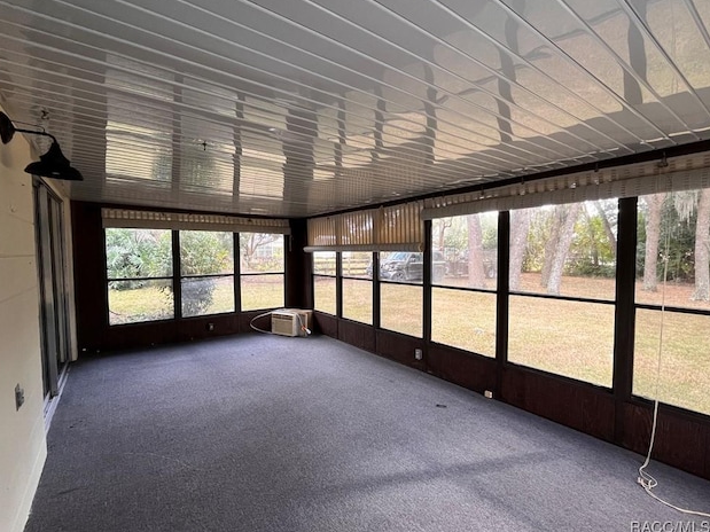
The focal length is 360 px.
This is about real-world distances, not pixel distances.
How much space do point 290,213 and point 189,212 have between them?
1.79 m

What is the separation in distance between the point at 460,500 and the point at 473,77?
8.26ft

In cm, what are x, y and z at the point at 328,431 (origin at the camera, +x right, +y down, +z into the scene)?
(-24, 151, 325)

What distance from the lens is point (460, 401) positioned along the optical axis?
394cm

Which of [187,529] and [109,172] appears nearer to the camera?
[187,529]

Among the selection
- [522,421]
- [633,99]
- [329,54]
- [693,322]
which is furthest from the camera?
[522,421]

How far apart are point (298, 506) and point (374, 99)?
8.19 ft

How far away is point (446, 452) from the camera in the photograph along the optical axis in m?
2.92

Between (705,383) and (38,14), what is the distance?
4287 millimetres

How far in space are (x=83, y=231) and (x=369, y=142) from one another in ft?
17.2

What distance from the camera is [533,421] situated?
3.47 m

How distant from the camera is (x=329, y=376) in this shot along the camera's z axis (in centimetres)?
472

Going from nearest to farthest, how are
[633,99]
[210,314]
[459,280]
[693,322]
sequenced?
1. [633,99]
2. [693,322]
3. [459,280]
4. [210,314]

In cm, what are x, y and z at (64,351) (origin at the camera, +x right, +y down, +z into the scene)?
(-401, 118, 496)

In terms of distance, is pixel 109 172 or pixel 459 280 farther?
pixel 459 280

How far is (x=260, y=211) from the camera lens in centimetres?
659

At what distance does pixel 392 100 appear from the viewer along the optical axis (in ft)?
6.19

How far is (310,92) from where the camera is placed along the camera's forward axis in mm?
1813

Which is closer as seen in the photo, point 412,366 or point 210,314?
point 412,366

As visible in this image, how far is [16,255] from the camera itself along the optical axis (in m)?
2.25

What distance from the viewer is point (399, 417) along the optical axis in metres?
3.54

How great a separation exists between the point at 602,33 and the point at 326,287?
6140mm

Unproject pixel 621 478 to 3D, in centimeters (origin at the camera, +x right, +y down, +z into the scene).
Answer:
(194, 155, 257)
